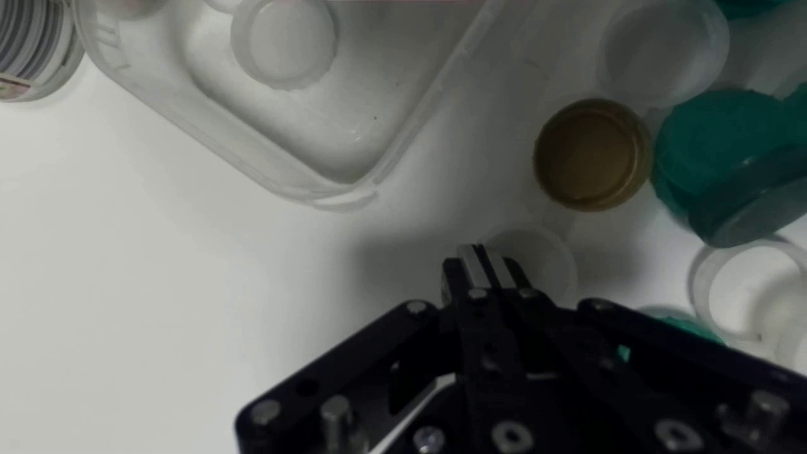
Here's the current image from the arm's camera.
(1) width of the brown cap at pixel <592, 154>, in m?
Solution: 0.04 m.
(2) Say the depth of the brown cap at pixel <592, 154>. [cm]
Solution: 16 cm.
